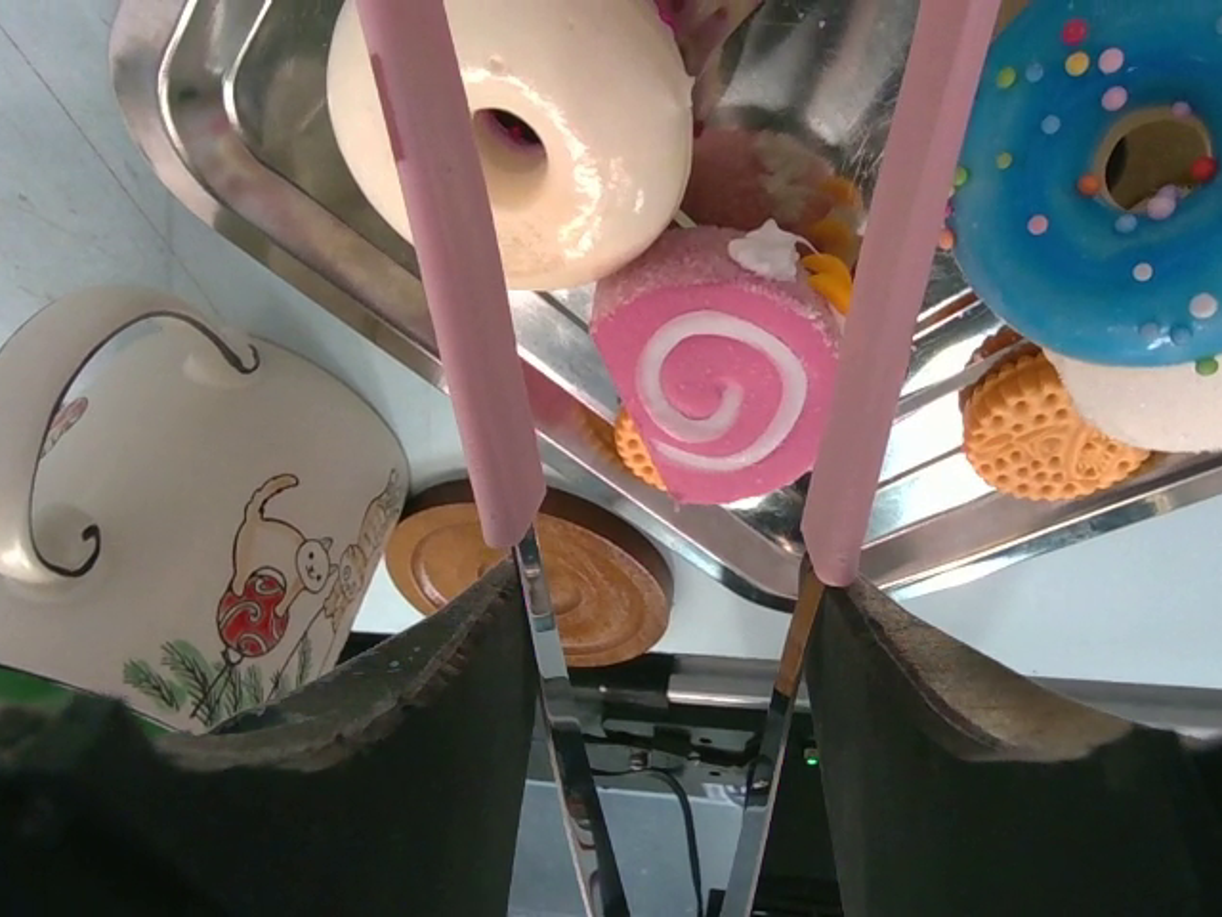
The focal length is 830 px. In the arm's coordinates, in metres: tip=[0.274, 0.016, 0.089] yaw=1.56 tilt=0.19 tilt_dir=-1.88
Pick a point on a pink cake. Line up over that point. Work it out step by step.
Pink cake: at (715, 323)
Where the gripper would land: (704, 400)
Offset right in the picture ≈ 0.002 m
Offset up in the picture ≈ 0.018 m
Picture right, in the arm's axes = (cos(yaw), sin(yaw)) = (cos(1.56), sin(1.56)) = (0.011, 1.000)
Picture up, in the arm's axes = (-sin(yaw), cos(yaw)) = (-1.000, 0.011)
Move = offset right × picture right + offset up × picture up = 0.002 × (0.011, 1.000) + 0.018 × (-1.000, 0.011) = (-0.018, 0.002) m
Goal = tip + move = (0.274, 0.016) + (-0.018, 0.002) = (0.256, 0.018) m
Length of the move = √((-0.018)² + 0.002²) = 0.018 m
Already lined up (within 0.02 m)? 0.018 < 0.02, so yes
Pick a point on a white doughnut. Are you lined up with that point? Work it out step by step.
White doughnut: at (1169, 409)
Where the gripper would land: (704, 400)
Offset right in the picture ≈ 0.098 m
Offset up in the picture ≈ 0.001 m
Picture right, in the arm's axes = (cos(yaw), sin(yaw)) = (cos(1.56), sin(1.56)) = (0.011, 1.000)
Picture up, in the arm's axes = (-sin(yaw), cos(yaw)) = (-1.000, 0.011)
Move = offset right × picture right + offset up × picture up = 0.098 × (0.011, 1.000) + 0.001 × (-1.000, 0.011) = (0.000, 0.098) m
Goal = tip + move = (0.274, 0.016) + (0.000, 0.098) = (0.274, 0.114) m
Length of the move = √(0.000² + 0.098²) = 0.098 m
Lined up (within 0.02 m)? 0.098 ≥ 0.02, so no
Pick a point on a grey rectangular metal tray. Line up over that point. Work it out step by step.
Grey rectangular metal tray: at (212, 58)
Where the gripper would land: (704, 400)
Offset right in the picture ≈ -0.112 m
Offset up in the picture ≈ 0.053 m
Picture right, in the arm's axes = (cos(yaw), sin(yaw)) = (cos(1.56), sin(1.56)) = (0.011, 1.000)
Picture up, in the arm's axes = (-sin(yaw), cos(yaw)) = (-1.000, 0.011)
Move = offset right × picture right + offset up × picture up = -0.112 × (0.011, 1.000) + 0.053 × (-1.000, 0.011) = (-0.054, -0.111) m
Goal = tip + move = (0.274, 0.016) + (-0.054, -0.111) = (0.220, -0.095) m
Length of the move = √((-0.054)² + (-0.111)²) = 0.123 m
Already lined up (within 0.02 m)? 0.123 ≥ 0.02, so no
